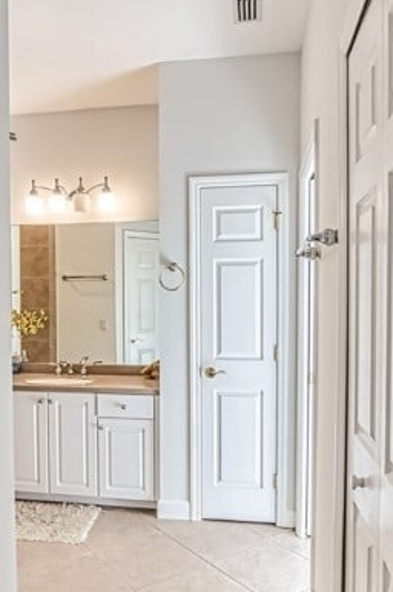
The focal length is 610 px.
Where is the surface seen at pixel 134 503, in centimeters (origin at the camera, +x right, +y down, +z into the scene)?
(-40, 135, 380)

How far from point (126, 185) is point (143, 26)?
130 centimetres

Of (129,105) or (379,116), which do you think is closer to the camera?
(379,116)

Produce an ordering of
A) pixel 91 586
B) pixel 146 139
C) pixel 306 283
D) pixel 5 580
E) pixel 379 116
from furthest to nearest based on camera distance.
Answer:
pixel 146 139, pixel 306 283, pixel 91 586, pixel 5 580, pixel 379 116

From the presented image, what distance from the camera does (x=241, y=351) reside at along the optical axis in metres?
3.67

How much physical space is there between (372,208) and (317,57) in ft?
4.65

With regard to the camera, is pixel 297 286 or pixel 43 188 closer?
pixel 297 286

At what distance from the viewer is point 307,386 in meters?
3.48

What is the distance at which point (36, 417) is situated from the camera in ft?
12.8

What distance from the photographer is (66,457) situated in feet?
12.6

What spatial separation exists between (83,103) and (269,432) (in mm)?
2574

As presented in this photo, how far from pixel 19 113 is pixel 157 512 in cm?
298

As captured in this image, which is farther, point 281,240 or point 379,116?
point 281,240

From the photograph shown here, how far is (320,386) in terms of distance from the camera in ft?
7.66

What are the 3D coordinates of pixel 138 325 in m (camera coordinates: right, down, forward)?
(-0.41, 0.22, 4.27)

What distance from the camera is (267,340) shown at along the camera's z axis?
144 inches

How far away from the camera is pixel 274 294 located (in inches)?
144

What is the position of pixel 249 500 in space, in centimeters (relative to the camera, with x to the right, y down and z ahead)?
(32, 125, 362)

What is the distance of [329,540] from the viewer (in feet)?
6.71

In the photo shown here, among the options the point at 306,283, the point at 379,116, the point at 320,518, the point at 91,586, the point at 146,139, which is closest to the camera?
the point at 379,116

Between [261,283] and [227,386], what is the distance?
0.64 metres

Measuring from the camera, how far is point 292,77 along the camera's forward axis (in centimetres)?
371

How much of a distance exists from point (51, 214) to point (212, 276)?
4.95 ft
